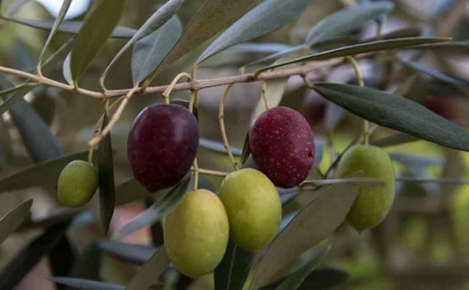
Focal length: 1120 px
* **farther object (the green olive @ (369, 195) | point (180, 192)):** The green olive @ (369, 195).
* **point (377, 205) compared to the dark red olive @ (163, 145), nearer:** The dark red olive @ (163, 145).
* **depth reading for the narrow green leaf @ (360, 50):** 31.5 cm.
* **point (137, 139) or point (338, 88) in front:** Point (137, 139).
